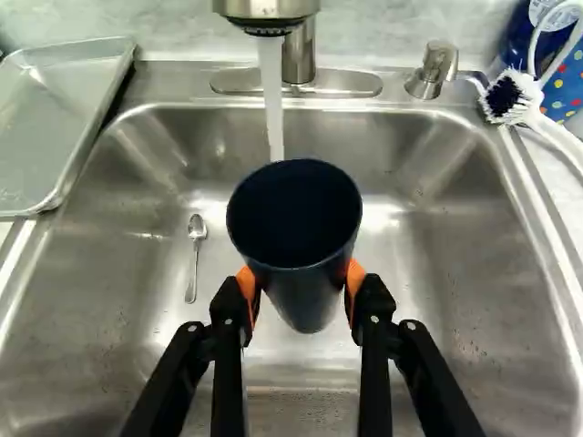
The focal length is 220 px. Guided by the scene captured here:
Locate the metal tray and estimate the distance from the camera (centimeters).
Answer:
[68,127], 28.8 centimeters

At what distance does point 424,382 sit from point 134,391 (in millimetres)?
387

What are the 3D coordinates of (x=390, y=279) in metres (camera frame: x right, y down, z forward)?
(0.172, 0.098, 0.418)

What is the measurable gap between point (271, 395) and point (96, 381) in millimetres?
227

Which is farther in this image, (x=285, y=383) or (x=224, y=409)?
(x=285, y=383)

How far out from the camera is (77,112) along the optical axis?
0.991ft

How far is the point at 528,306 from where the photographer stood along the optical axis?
0.770 ft

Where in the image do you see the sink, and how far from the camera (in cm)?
(446, 309), 35.7 cm

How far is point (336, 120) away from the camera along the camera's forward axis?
1.102 feet

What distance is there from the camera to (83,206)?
0.869 ft

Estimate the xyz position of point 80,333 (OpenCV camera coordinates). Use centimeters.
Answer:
(-27.5, 13.3, 26.6)

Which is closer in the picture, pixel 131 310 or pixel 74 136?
pixel 74 136

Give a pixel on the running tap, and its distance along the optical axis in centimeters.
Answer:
(299, 56), 28.1 centimeters

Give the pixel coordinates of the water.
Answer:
[272,105]

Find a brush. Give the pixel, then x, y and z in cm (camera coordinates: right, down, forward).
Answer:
(512, 98), at (27.2, -16.6, 27.1)

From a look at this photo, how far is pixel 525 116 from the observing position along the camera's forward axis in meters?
0.279

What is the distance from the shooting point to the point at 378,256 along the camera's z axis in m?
0.438

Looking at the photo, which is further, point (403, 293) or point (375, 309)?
point (403, 293)

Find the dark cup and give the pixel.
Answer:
[293,232]

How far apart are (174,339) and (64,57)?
537 millimetres

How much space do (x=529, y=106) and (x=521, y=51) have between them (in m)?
0.110

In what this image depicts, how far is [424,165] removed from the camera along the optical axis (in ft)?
1.244

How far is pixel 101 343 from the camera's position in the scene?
298 mm
